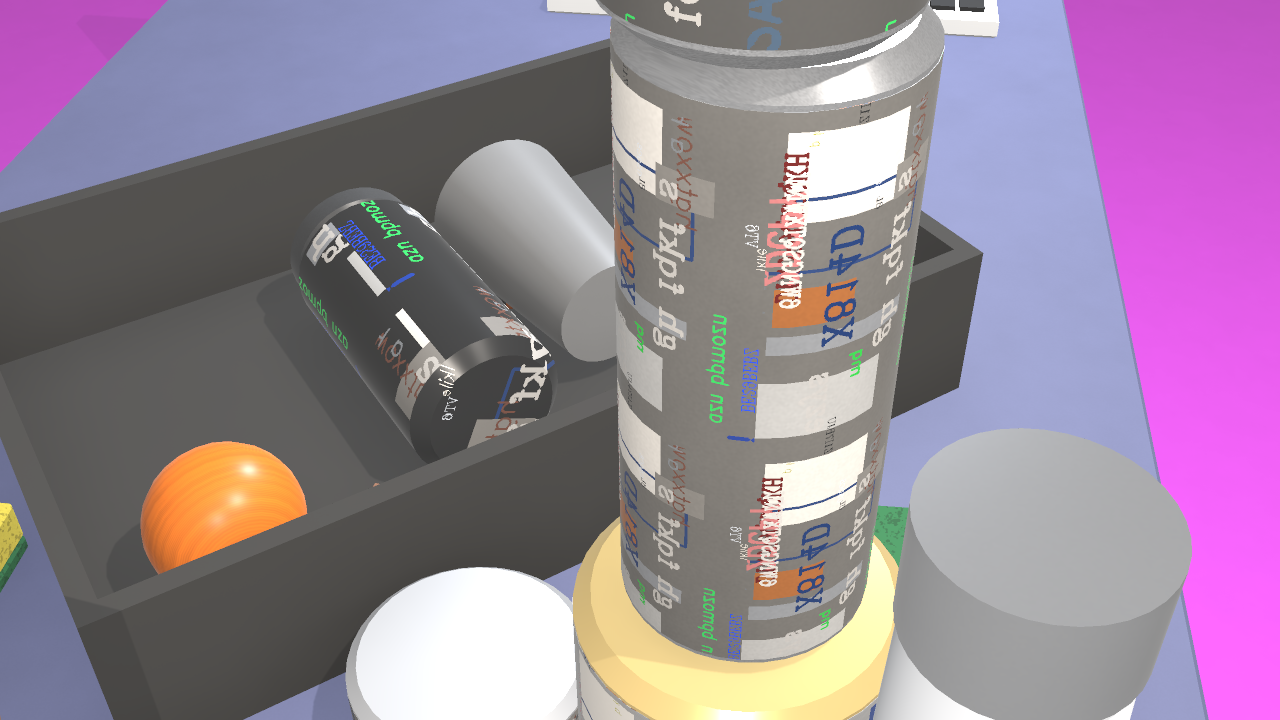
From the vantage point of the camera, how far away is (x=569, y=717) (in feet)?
1.499

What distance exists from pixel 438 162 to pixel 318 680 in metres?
0.307

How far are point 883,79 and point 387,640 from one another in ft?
1.083

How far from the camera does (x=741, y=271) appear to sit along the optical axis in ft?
0.716

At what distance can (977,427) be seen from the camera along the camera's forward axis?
612 millimetres

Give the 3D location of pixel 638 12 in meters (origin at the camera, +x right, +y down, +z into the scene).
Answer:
(0.000, -0.050, 0.198)

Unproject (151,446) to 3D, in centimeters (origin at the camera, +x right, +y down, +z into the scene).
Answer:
(-21.3, 3.8, 60.1)

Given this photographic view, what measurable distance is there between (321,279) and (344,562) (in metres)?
0.174

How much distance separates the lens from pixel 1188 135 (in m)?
2.366

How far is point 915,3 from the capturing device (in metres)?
0.200

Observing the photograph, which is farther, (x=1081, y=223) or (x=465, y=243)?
(x=1081, y=223)

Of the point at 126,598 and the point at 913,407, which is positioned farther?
the point at 913,407

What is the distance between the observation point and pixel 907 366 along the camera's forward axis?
0.601 m

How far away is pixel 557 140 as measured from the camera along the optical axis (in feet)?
2.471

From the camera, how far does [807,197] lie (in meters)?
0.209

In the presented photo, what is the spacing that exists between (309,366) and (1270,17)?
2.594 meters

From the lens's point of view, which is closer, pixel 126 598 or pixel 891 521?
pixel 126 598
